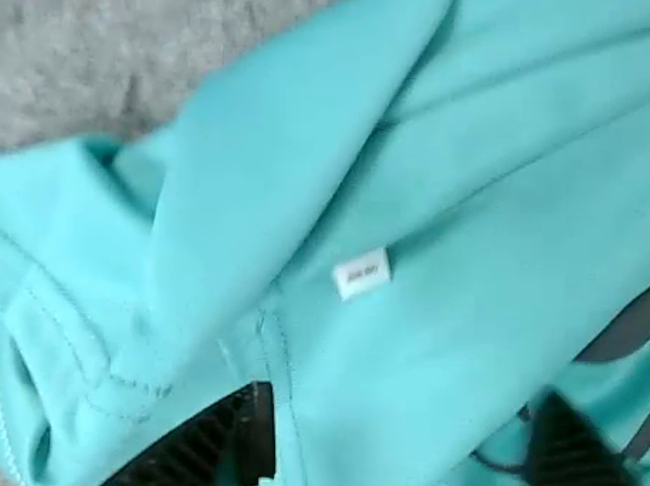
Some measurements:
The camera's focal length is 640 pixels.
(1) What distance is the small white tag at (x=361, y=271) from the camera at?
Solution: The small white tag at (x=361, y=271) sits about 154 millimetres away.
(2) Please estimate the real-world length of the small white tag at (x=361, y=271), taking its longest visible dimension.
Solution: Best guess, 14 millimetres.
